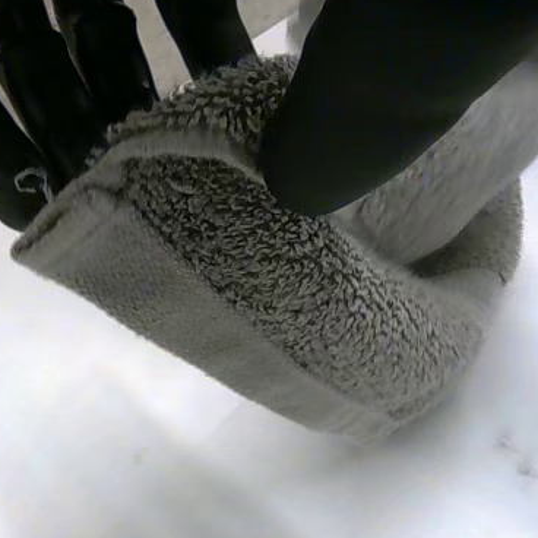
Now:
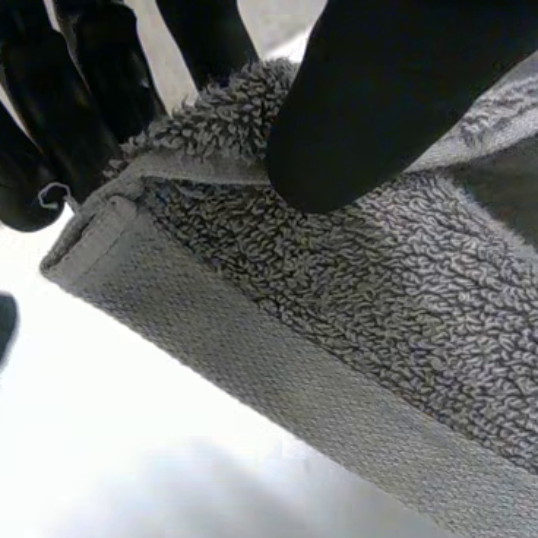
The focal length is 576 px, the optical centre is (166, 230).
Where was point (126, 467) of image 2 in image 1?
[2, 468]
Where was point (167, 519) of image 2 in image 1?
[28, 507]
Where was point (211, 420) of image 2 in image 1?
[73, 425]
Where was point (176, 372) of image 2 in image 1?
[51, 386]
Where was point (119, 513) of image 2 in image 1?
out of view
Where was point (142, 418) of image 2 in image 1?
[20, 427]
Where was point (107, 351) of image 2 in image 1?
out of view
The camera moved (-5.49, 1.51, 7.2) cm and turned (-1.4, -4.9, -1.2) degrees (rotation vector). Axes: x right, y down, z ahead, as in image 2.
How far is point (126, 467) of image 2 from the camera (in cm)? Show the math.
Same point in image 1: (2, 468)
Lens distortion: small
With the camera's turn undone = (2, 468) rotated by (1.4, 4.9, 1.2) degrees = (51, 444)
Parallax in x = 51 - 126 = -75 px
Pixels from centre = 51 - 166 = -115 px
Depth = (focal length × move right - pixels from centre × move ahead) / parallax = (576 × (-5.49) - (-115) × 7.2) / (-75) = (-3162.24 - (-828)) / (-75) = -2334.24 / (-75) = 31.1 cm
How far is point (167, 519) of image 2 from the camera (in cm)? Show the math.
Same point in image 1: (28, 507)
Lens distortion: small
With the camera's turn undone = (28, 507) rotated by (1.4, 4.9, 1.2) degrees = (75, 483)
Parallax in x = 75 - 167 = -92 px
Pixels from centre = 75 - 166 = -91 px
Depth = (focal length × move right - pixels from centre × move ahead) / parallax = (576 × (-5.49) - (-91) × 7.2) / (-92) = (-3162.24 - (-655.2)) / (-92) = -2507.04 / (-92) = 27.3 cm
